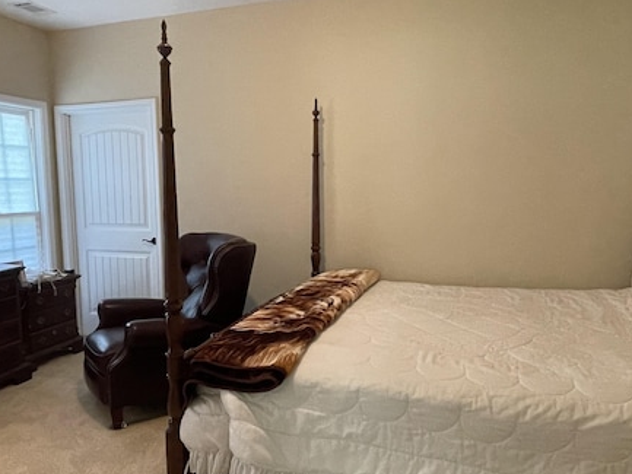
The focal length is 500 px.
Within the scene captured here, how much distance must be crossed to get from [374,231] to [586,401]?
84.0 inches

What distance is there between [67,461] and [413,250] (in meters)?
2.46

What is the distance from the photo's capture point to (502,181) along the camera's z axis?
3.36m

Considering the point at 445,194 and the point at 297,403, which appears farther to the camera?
the point at 445,194

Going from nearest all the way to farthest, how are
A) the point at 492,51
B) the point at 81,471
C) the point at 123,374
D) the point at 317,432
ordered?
the point at 317,432 → the point at 81,471 → the point at 123,374 → the point at 492,51

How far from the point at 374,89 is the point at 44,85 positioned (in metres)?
2.79

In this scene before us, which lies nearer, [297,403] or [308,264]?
[297,403]

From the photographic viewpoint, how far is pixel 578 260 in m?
3.29

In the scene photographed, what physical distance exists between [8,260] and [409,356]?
352 centimetres

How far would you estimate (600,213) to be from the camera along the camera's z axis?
10.6ft

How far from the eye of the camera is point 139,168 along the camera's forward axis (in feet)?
13.6

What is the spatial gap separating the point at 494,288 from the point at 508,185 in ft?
2.19

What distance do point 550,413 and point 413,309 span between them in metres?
1.12

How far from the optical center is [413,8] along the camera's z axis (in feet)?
11.2

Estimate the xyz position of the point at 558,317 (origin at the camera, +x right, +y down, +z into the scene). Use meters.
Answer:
(1.18, 0.40, 2.53)

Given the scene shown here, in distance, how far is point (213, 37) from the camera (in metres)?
3.81

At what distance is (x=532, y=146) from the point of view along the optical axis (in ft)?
10.8

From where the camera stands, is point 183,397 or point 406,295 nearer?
point 183,397

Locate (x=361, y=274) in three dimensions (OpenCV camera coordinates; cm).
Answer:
(29, 25, 328)

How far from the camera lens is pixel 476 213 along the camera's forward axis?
3.42 meters

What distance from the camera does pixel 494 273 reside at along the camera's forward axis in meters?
3.44

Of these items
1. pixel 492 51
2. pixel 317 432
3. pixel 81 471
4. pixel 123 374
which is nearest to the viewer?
pixel 317 432

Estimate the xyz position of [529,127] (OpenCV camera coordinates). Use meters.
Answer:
(1.34, -0.69, 3.28)
